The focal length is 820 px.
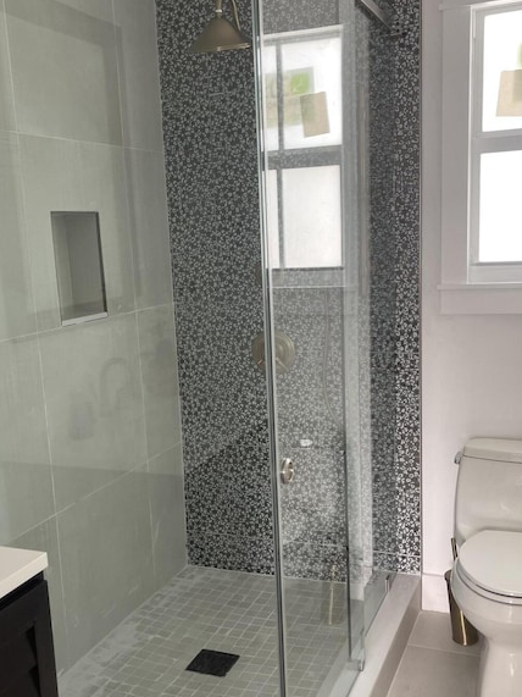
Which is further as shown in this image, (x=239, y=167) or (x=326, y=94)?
(x=326, y=94)

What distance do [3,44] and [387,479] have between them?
1.85 metres

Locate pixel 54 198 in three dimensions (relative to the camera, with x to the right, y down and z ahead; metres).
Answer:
(-0.49, -0.36, 1.94)

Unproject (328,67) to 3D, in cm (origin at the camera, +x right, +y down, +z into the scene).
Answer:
(17, -71, 210)

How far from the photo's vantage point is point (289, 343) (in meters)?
1.85

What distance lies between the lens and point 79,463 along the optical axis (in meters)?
2.08

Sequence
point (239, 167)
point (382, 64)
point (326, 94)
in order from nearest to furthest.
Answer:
1. point (239, 167)
2. point (326, 94)
3. point (382, 64)

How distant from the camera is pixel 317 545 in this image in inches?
81.0

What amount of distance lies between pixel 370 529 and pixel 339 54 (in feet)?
4.91

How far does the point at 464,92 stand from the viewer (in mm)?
2724

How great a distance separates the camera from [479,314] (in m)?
2.79

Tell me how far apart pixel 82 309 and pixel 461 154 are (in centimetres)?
145

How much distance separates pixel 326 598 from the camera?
2.11 metres

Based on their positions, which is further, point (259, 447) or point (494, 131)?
point (494, 131)

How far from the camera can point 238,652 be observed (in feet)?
6.50

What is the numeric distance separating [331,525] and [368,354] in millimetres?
687

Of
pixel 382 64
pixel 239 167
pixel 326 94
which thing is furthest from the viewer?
pixel 382 64

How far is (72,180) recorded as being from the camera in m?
1.94

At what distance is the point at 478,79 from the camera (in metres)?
2.76

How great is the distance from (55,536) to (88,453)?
0.74 feet

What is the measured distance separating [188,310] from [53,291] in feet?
1.11

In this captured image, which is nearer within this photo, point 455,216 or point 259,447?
point 259,447

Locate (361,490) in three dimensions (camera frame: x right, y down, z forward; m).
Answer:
(0.31, 0.44, 2.55)
